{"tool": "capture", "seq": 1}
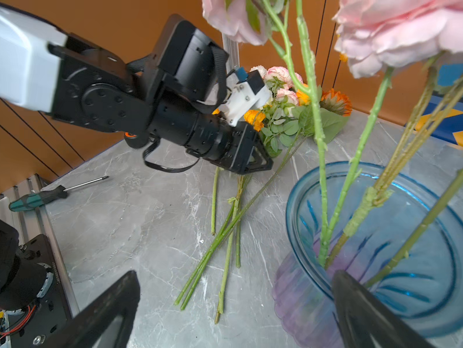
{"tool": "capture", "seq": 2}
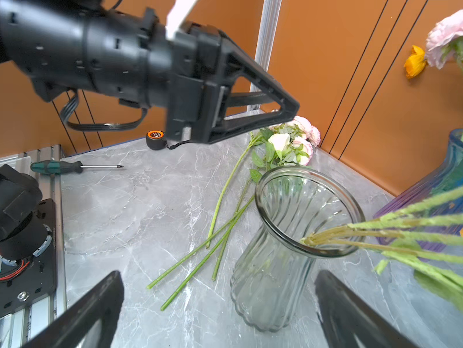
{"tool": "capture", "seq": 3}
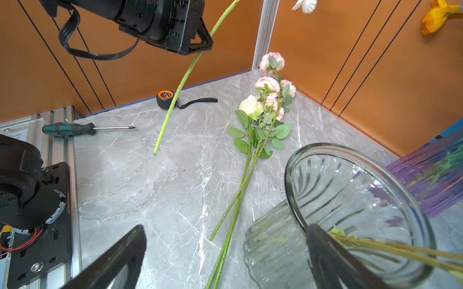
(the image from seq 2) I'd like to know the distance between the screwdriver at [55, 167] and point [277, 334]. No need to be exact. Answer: Approximately 22 inches
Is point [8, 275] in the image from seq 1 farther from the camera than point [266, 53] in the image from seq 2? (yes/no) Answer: No
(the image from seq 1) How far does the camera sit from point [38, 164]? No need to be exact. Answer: Approximately 21 inches
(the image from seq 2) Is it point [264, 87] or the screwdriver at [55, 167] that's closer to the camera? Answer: Point [264, 87]
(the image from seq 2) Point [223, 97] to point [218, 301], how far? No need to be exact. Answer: Approximately 12 inches
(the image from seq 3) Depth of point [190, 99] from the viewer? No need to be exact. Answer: Approximately 21 inches
